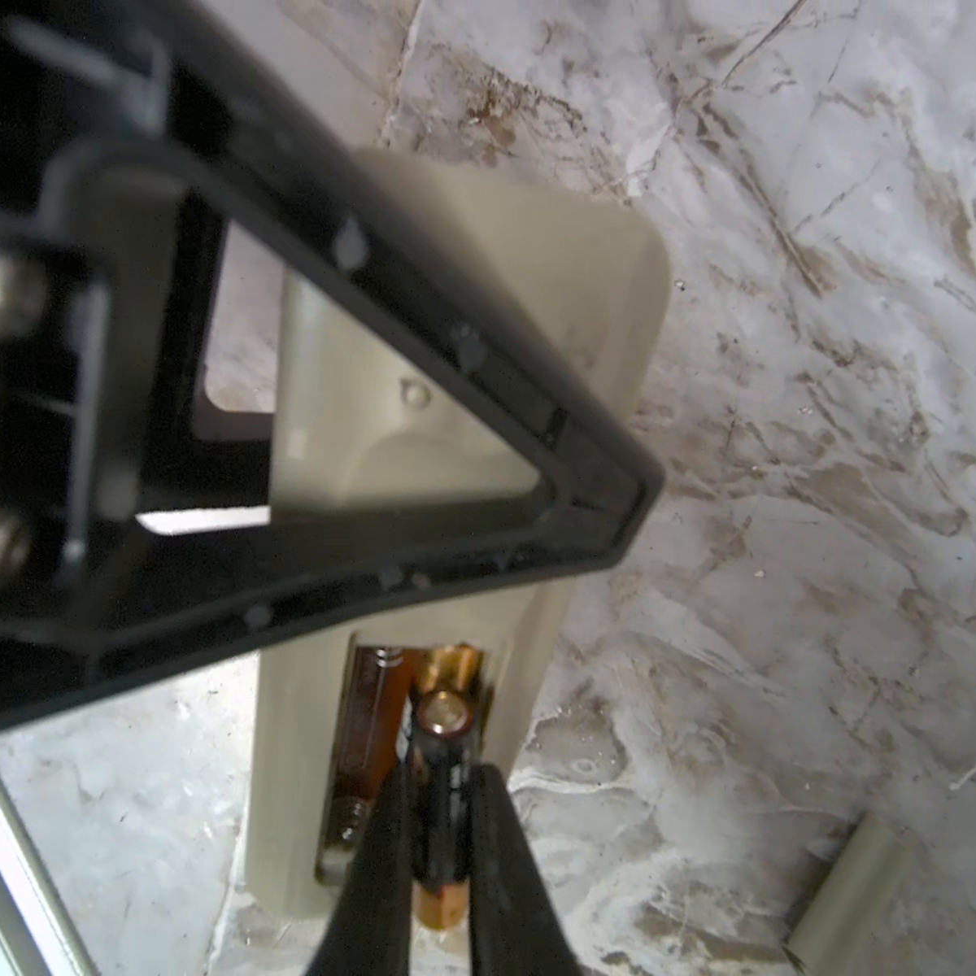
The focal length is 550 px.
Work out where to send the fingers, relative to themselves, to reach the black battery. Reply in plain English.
I'd say 0.1 centimetres to the right, 1.6 centimetres up and 0.6 centimetres back.
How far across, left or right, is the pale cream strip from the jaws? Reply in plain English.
From here, 15.3 centimetres to the right.
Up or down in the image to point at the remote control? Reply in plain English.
Up, as the camera sees it.
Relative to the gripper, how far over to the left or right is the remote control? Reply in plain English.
1.6 centimetres to the right, roughly.
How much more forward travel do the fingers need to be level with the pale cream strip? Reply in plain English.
Still 5.4 centimetres.
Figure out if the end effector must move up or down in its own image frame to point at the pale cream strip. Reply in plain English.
The gripper should go down.
